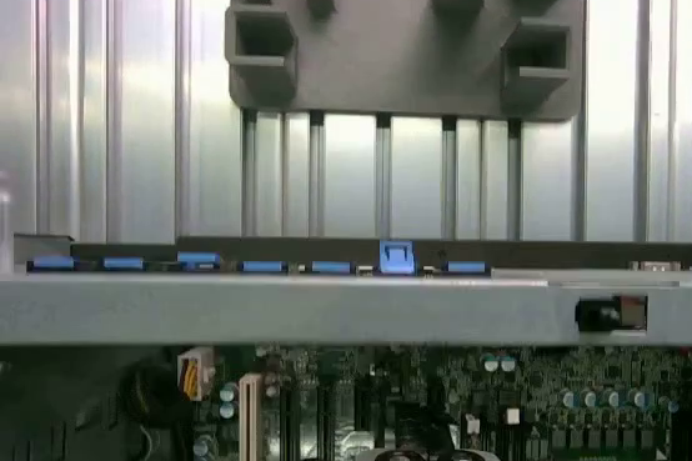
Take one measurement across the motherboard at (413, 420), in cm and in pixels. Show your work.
Actual size: about 27.5 cm
Endpoints: (193, 424), (674, 416)
Size in the image = sqrt((674 - 193)^2 + (424 - 416)^2) = 481 px
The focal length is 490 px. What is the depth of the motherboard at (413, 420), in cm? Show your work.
Depth = focal length * actual size / size in the image = 490 * 27.5 / 481 = 28.0 cm
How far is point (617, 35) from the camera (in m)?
0.301
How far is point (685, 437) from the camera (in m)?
0.283
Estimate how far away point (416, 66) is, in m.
0.291
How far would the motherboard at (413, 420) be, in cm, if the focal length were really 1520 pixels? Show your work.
Depth = focal length * actual size / size in the image = 1520 * 27.5 / 481 = 86.9 cm
